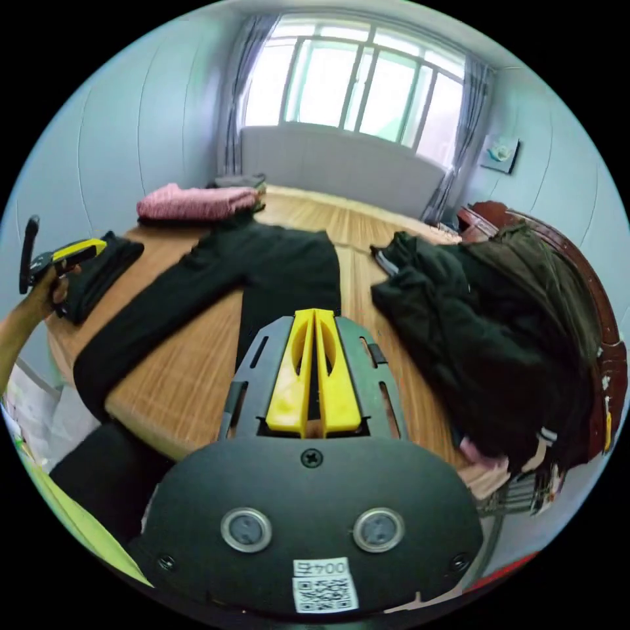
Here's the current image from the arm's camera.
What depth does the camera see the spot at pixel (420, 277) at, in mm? Seen from the camera, the spot at pixel (420, 277) lies at a depth of 468 millimetres.
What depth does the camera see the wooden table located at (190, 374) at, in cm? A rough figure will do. In this image, the depth of the wooden table located at (190, 374) is roughly 28 centimetres.
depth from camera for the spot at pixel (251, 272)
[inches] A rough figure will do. The spot at pixel (251, 272) lies at roughly 17 inches from the camera.
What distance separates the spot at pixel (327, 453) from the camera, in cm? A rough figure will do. The z-distance from the camera to the spot at pixel (327, 453) is 4 centimetres.
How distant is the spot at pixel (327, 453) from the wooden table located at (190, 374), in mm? Taking depth into account, the wooden table located at (190, 374) and the spot at pixel (327, 453) are 333 millimetres apart.
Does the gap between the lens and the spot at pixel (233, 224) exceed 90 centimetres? no
